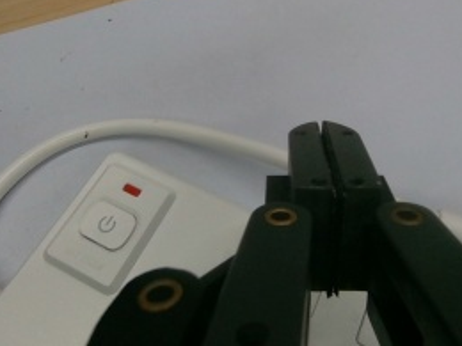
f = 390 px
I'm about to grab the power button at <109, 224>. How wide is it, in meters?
0.012 m
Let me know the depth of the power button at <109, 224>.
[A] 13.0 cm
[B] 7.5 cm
A
